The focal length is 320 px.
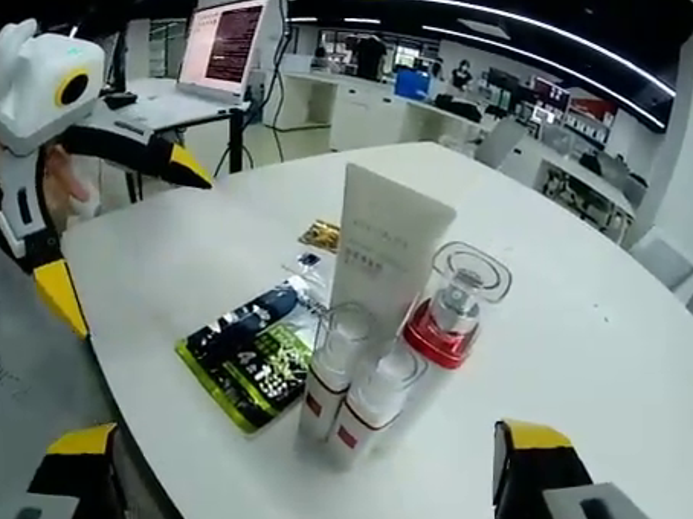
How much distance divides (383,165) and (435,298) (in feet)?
2.228

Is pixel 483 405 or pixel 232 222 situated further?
pixel 232 222

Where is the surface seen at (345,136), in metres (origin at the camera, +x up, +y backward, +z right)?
(1.149, -2.875, 0.013)

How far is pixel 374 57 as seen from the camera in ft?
11.365

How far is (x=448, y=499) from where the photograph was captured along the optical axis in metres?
0.189

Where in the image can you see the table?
(620, 379)

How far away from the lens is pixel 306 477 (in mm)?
193

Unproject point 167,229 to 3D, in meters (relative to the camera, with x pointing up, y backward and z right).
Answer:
(0.047, -0.411, -0.254)

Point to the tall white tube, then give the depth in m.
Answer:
[388,249], 0.161 m

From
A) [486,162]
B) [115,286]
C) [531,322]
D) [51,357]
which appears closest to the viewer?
[51,357]

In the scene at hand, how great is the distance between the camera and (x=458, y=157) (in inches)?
40.92

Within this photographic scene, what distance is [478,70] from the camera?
423.2 centimetres

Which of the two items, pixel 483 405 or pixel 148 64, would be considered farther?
pixel 148 64

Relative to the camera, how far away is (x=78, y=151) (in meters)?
0.170

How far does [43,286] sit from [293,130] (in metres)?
3.670

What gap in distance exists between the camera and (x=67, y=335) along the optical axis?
23.1 centimetres

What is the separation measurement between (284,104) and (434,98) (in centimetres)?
158.3

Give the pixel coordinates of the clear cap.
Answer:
(451,313)

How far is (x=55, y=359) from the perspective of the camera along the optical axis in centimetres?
20.5

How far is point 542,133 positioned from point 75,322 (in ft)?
11.818
